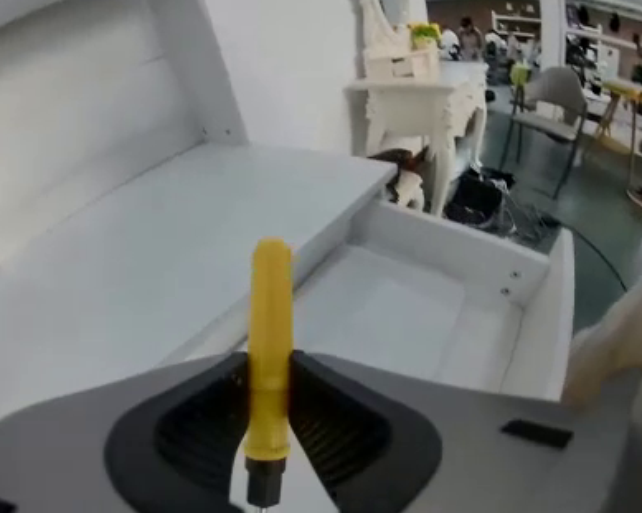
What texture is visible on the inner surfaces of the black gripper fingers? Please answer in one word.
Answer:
Ridged
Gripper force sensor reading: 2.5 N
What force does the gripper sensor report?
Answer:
2.5 N
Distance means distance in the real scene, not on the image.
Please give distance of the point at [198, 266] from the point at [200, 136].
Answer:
Just about 57.5 cm.
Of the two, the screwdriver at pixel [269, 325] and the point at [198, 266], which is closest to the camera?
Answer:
The screwdriver at pixel [269, 325], by the look of it.
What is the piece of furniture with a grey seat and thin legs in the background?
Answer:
A chair
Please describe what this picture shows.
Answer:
A gripper holds a yellow-handled tool upright before a white surface and an open, empty white drawer, with a white ornate table and a grey chair in the background.
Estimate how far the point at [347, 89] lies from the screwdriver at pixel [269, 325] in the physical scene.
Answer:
Roughly 125.9 cm in a straight line.
